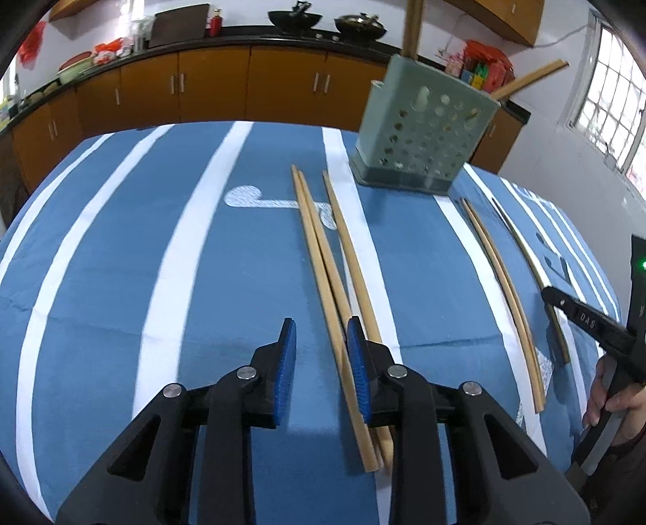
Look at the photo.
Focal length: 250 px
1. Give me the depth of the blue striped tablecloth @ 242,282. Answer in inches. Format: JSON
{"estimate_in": 6.1}
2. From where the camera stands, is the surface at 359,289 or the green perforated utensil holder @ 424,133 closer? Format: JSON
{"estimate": "surface at 359,289"}
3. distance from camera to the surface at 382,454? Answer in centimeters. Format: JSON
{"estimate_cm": 10.0}
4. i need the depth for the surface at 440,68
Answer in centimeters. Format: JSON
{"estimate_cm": 135.7}
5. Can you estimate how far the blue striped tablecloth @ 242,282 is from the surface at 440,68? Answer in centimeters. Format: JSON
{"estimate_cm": 219.4}
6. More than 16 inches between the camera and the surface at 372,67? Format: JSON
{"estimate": true}
